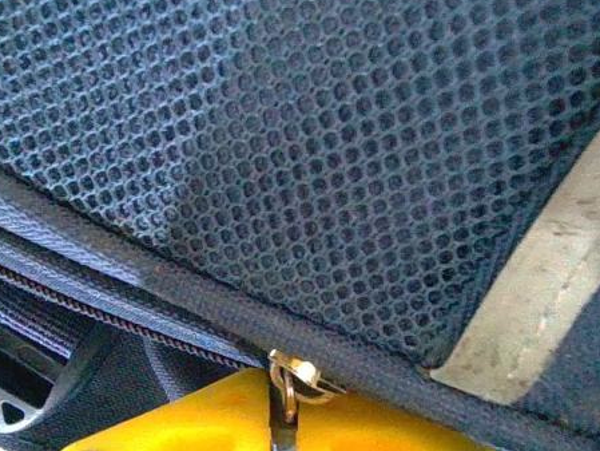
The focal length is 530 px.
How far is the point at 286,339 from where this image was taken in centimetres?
7.5

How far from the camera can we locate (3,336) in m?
0.117

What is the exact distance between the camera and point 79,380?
0.385ft

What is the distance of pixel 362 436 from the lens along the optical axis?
0.236ft

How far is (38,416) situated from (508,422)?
0.097 m

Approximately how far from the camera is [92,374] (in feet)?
0.393

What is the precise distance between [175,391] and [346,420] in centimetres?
5.6

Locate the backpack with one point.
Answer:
[257,75]

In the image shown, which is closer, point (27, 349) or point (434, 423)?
point (434, 423)

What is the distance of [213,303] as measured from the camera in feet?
0.256

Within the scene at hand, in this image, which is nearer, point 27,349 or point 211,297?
point 211,297

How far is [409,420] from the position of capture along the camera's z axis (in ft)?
0.244

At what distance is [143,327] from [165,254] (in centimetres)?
1.5

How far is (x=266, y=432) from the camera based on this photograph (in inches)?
2.79

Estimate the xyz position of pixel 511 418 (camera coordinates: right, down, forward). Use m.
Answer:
(0.028, 0.025, 0.072)

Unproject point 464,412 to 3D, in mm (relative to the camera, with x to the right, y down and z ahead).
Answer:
(22, 25, 71)
